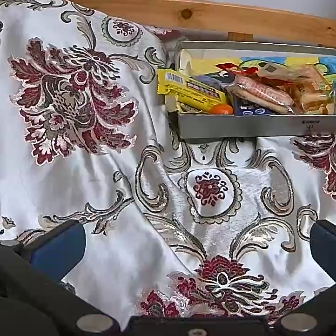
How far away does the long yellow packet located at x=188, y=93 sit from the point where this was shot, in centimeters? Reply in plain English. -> The distance between the lens and the long yellow packet located at x=188, y=93 is 42.6 cm.
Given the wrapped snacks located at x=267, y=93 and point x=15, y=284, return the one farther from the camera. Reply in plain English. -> Given the wrapped snacks located at x=267, y=93 and point x=15, y=284, the farther one from the lens is the wrapped snacks located at x=267, y=93.
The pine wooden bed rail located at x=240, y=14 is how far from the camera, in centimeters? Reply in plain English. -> The depth of the pine wooden bed rail located at x=240, y=14 is 58.7 cm.
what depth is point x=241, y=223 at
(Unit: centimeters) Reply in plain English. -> From the lens, point x=241, y=223 is about 31.9 cm away.
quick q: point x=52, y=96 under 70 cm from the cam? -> yes
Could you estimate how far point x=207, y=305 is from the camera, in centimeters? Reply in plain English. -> The depth at point x=207, y=305 is 22.8 cm.
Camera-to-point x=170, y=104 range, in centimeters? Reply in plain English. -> From where the picture was taken, point x=170, y=104 is about 41.7 cm away.
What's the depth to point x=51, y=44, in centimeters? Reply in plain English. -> The picture puts point x=51, y=44 at a depth of 39.1 cm.
